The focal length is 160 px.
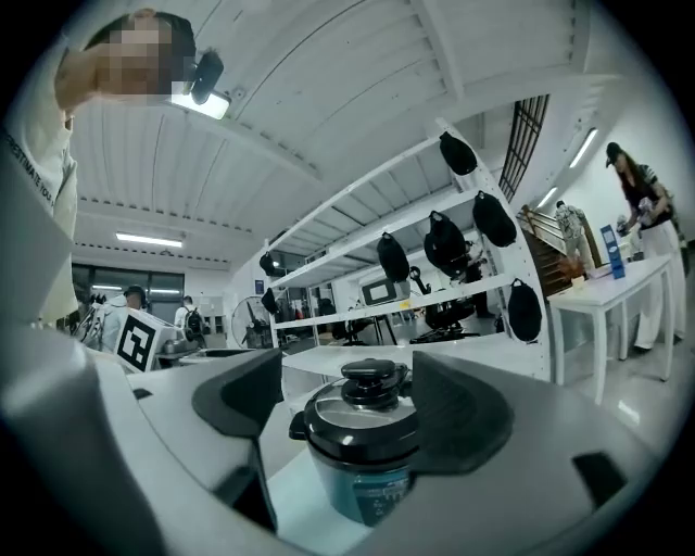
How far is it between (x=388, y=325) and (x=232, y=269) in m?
4.458

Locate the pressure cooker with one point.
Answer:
(374,482)

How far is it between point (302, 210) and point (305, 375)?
258.5 cm

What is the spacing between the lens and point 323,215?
1.358 meters

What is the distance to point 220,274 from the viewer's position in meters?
4.017

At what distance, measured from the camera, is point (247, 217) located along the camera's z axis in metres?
2.656

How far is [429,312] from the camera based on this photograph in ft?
6.240

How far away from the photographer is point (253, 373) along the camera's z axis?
6.6cm

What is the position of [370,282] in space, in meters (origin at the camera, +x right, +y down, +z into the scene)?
(0.186, 0.062, 1.145)

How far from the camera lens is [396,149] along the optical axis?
1.518 m

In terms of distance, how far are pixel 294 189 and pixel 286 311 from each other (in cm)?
405.4

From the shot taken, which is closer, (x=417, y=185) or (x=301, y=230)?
(x=417, y=185)

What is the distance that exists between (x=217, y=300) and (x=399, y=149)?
188.62 inches

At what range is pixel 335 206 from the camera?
4.180 feet

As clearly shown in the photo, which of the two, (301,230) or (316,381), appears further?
(316,381)

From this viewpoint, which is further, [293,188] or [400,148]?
[293,188]

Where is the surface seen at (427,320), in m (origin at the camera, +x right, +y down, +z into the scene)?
(1.080, 0.610, 1.965)

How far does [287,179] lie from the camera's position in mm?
2071
